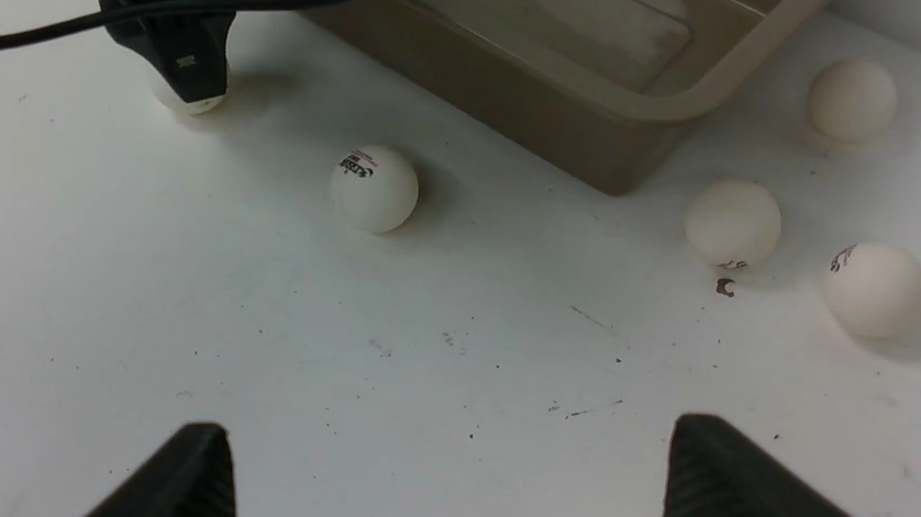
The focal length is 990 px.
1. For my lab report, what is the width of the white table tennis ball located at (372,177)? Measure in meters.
0.038
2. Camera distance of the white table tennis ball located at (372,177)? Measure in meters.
0.435
